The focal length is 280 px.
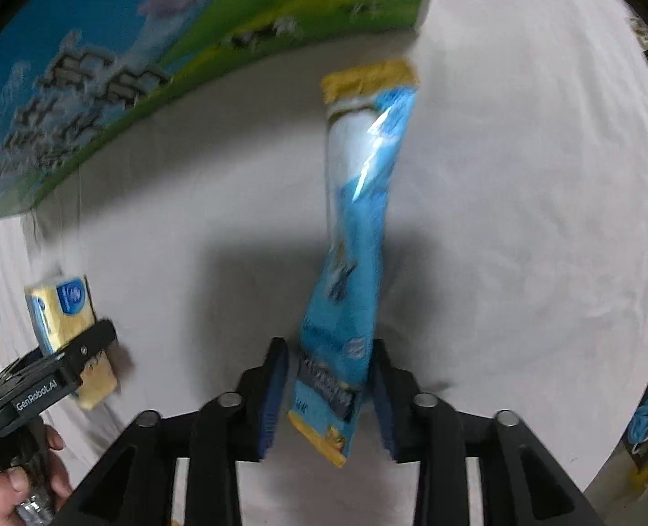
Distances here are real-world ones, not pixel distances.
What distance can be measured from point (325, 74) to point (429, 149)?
2.18 inches

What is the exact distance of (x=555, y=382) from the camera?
4.34 inches

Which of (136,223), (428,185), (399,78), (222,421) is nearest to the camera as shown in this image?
(222,421)

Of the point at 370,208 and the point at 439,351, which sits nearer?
the point at 370,208

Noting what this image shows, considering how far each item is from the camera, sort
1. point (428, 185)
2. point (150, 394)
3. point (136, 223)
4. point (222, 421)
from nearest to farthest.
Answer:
1. point (222, 421)
2. point (428, 185)
3. point (136, 223)
4. point (150, 394)

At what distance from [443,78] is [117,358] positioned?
0.891 ft

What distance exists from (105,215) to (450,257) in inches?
7.84

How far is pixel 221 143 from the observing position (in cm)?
11.7

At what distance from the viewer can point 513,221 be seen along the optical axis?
101 millimetres

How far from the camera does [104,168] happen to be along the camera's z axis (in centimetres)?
13.2

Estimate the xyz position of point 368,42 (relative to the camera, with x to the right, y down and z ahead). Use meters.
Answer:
(0.019, -0.099, 0.095)

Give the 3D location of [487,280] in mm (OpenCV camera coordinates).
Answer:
(72, 7, 108)

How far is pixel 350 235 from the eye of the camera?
3.74 inches

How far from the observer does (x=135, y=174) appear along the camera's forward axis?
12.9 centimetres

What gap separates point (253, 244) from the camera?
125 mm

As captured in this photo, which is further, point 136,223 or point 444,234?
point 136,223

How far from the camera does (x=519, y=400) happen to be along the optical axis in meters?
0.12

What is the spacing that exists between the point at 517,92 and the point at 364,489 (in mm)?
256

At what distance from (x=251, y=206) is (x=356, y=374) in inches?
3.30

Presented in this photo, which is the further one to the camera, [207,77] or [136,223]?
[136,223]

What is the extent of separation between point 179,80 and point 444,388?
20.6 cm

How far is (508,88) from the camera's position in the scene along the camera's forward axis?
0.288ft

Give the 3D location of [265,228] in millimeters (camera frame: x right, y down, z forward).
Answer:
(-26, -15, 122)
